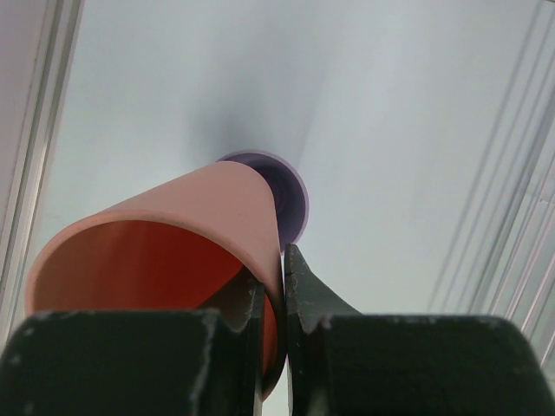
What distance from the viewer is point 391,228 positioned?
0.379m

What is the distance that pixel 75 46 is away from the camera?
1.159 feet

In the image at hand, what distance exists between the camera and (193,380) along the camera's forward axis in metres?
0.031

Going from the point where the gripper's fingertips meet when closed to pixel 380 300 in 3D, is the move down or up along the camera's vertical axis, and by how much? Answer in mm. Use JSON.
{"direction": "down", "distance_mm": 86}

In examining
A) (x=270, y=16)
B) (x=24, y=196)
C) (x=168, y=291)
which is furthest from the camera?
(x=24, y=196)

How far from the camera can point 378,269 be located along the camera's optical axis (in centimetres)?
38.6

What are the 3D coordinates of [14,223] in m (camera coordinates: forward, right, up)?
(0.380, -0.302, -0.014)

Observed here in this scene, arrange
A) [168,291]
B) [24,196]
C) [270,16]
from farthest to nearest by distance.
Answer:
[24,196] > [270,16] > [168,291]

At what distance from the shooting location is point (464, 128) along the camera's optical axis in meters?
0.364

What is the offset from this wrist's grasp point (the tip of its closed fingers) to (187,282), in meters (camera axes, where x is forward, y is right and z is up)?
(0.022, -0.045, -0.018)

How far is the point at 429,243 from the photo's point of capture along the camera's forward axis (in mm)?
382

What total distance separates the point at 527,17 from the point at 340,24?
194 mm

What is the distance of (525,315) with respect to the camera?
393 millimetres

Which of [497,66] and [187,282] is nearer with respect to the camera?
[187,282]

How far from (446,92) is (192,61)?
0.272 m

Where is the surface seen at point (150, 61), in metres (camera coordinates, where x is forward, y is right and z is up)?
(0.355, -0.137, 0.158)

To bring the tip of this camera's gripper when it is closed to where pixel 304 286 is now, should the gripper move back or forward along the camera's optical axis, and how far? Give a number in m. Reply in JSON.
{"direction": "back", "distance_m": 0.054}

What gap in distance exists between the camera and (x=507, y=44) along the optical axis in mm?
353

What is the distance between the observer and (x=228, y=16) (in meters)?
0.349

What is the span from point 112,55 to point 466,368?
0.417 metres

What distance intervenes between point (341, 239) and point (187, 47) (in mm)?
264

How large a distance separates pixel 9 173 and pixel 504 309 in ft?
1.922

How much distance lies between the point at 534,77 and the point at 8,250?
2.010 feet

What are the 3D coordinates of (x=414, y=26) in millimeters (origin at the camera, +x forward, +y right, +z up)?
(350, 140, 192)

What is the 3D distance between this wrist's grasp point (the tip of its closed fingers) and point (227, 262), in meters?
0.044

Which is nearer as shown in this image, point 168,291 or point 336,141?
point 168,291

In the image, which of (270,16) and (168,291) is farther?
(270,16)
